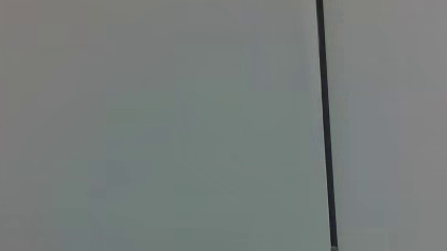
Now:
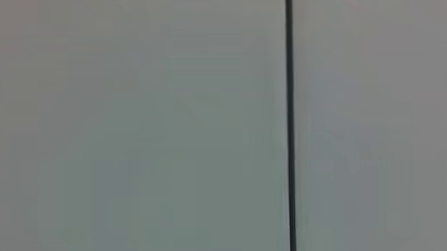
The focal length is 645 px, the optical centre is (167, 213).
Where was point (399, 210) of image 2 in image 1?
[435, 150]
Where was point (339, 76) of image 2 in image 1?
[370, 21]
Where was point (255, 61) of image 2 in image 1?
[286, 11]
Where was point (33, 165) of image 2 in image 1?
[73, 126]
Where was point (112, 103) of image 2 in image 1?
[146, 62]
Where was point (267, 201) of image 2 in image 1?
[303, 149]
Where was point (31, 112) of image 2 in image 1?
[68, 74]
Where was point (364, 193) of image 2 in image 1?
[399, 136]
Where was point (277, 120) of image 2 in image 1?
[310, 69]
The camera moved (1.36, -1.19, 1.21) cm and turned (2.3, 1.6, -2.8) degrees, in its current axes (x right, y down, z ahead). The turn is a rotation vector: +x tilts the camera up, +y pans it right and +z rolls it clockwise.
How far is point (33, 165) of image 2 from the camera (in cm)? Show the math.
In image 1: (73, 126)
Lens distortion: small
Without the rotation = (73, 126) rotated by (-2.3, -1.6, 2.8) degrees = (59, 147)
Parallax in x = 59 - 33 = 26 px
Pixels from centre = 59 - 167 = -108 px
Depth = (focal length * move right - pixels from centre * move ahead) / parallax = (645 * 1.36 - (-108) * 1.21) / 26 = (877.2 - (-130.68)) / 26 = 1007.88 / 26 = 38.8 cm
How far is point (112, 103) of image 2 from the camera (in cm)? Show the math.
In image 1: (146, 62)
Lens distortion: small
Without the rotation = (146, 62) rotated by (-2.3, -1.6, 2.8) degrees = (135, 88)
Parallax in x = 135 - 112 = 23 px
Pixels from centre = 135 - 167 = -32 px
Depth = (focal length * move right - pixels from centre * move ahead) / parallax = (645 * 1.36 - (-32) * 1.21) / 23 = (877.2 - (-38.72)) / 23 = 915.92 / 23 = 39.8 cm
